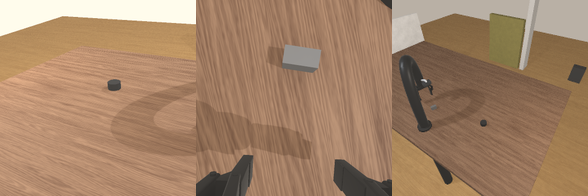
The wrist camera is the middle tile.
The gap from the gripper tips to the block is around 11 cm.
